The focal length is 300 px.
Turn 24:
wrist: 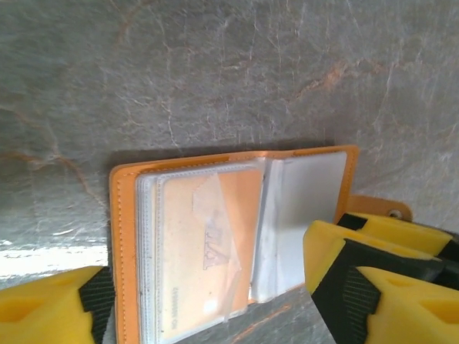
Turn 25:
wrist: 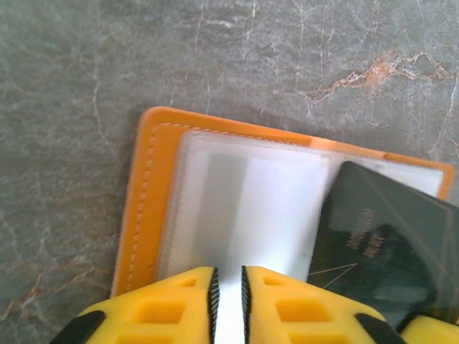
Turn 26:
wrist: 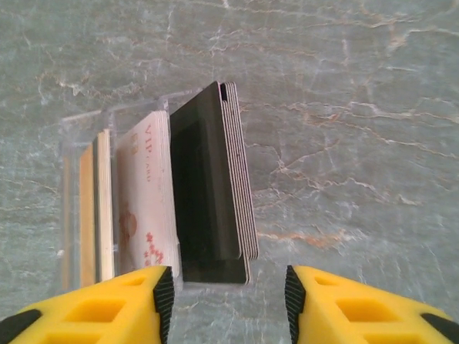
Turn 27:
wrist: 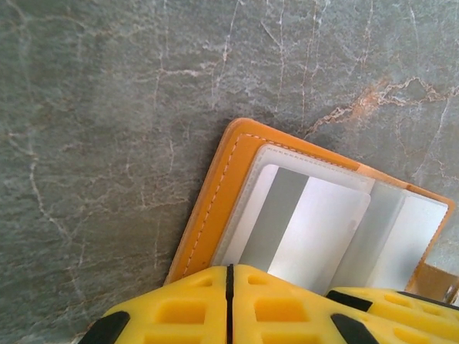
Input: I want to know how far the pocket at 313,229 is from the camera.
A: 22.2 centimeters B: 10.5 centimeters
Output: B
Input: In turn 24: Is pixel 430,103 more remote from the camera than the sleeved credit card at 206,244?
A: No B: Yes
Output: B
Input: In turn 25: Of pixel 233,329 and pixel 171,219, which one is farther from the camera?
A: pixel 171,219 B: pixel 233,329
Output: B
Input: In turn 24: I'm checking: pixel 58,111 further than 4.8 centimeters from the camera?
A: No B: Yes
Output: B
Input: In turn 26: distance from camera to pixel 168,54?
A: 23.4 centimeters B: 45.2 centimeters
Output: A
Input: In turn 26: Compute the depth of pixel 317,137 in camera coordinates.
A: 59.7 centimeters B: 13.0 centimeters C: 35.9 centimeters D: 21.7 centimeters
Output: D
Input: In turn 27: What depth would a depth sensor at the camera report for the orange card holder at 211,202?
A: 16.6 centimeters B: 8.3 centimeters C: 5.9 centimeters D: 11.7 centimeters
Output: B
